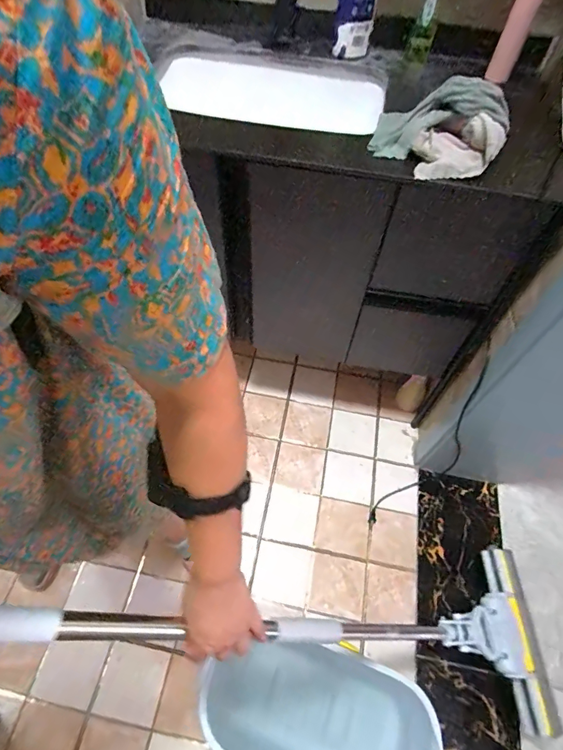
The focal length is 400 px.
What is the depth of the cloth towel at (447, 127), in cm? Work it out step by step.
Edge pixels: (374, 130), (509, 129)
Real size ≈ 22.6 cm
Apparent size = √((509 - 374)² + (130 - 129)²) = 135 px
Depth = focal length · real size / apparent size = 400 · 22.6 / 135 = 67.0 cm
